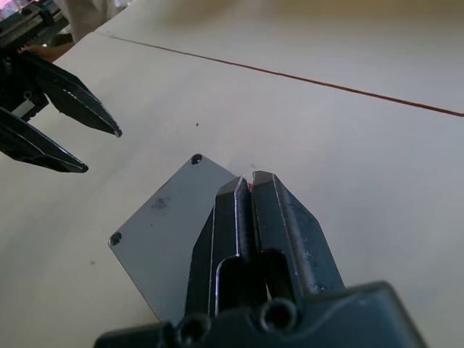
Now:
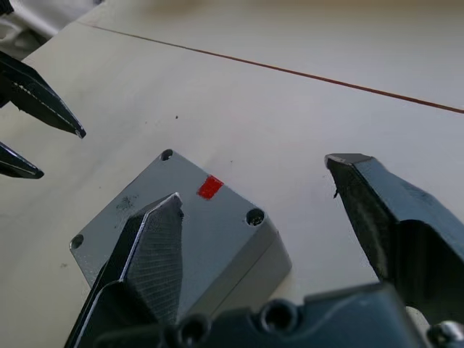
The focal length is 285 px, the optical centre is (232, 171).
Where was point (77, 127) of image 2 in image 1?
[116, 128]
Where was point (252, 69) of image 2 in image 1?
[266, 77]
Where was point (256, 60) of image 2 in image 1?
[270, 69]
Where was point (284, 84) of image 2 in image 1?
[296, 91]
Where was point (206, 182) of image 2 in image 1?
moved
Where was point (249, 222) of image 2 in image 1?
moved
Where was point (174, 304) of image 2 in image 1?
on the gripper
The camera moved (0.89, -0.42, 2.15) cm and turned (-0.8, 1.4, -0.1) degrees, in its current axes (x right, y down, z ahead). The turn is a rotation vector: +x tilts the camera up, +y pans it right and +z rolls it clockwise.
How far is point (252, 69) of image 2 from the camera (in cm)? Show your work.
Same point in image 1: (266, 77)
Lens distortion: small
With the camera's turn undone = (266, 77) rotated by (0.8, -1.4, 0.1) degrees = (259, 73)
Disparity in x = 259 - 252 = 7 px, too small to triangulate
Depth by eye ≈ 25.4 cm
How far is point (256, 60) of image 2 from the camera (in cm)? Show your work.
Same point in image 1: (270, 69)
Lens distortion: small
With the camera's turn undone = (270, 69) rotated by (0.8, -1.4, 0.1) degrees = (263, 65)
Disparity in x = 263 - 256 = 7 px, too small to triangulate
Depth by eye ≈ 25.7 cm
